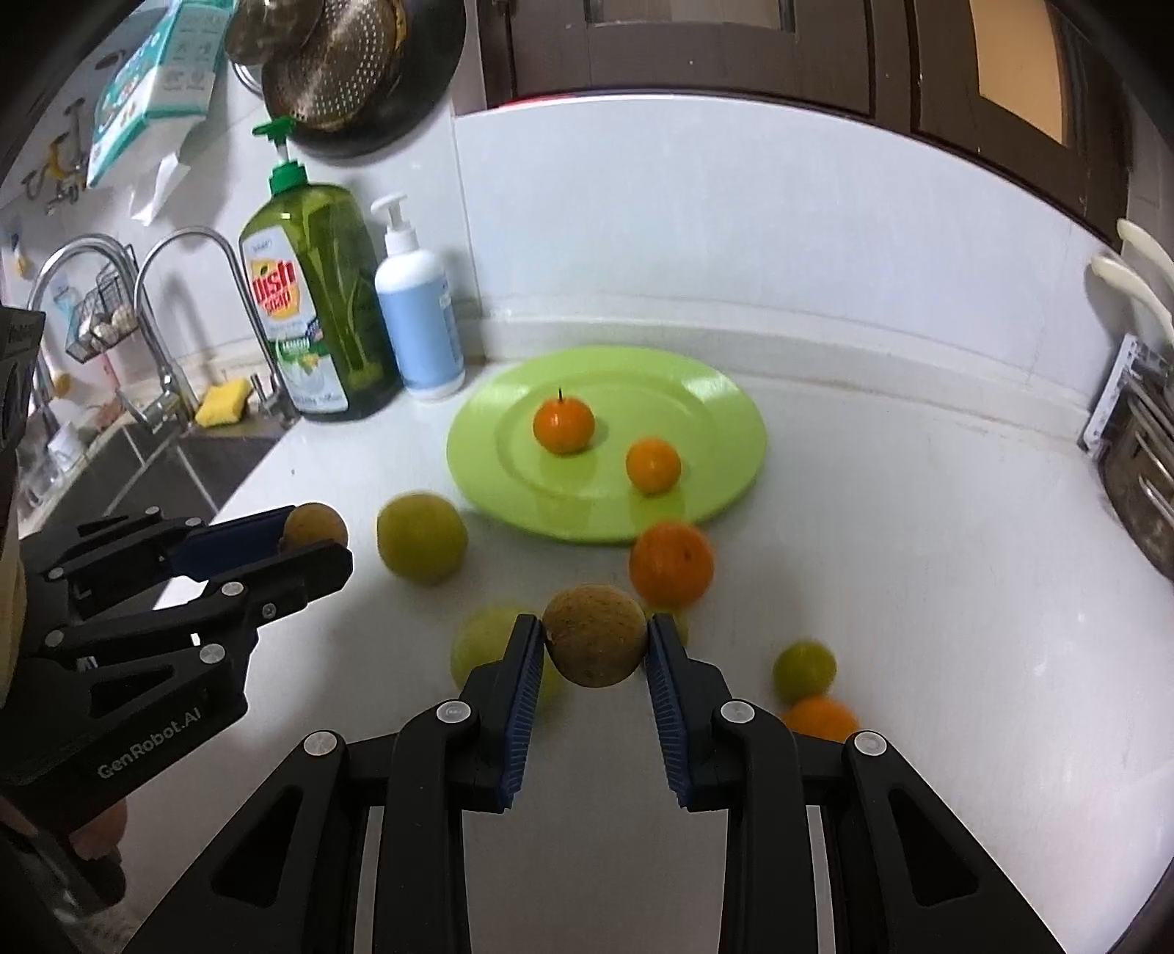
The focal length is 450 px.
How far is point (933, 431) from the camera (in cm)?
31.8
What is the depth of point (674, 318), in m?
0.37
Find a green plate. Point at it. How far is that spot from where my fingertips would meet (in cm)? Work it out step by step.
Where the fingertips would meet: pixel (596, 629), depth ≈ 12.9 cm
Green plate: pixel (726, 410), depth ≈ 31.5 cm
Forward = object depth − fingertip depth = 31.5 − 12.9 = 18.6 cm
Right of the fingertips ≈ 9.6 cm
Down from the fingertips ≈ -10.5 cm
Total distance = √(forward² + right² + down²) = √(18.6² + 9.6² + (-10.5)²) = 23.4 cm
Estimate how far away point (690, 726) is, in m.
0.07
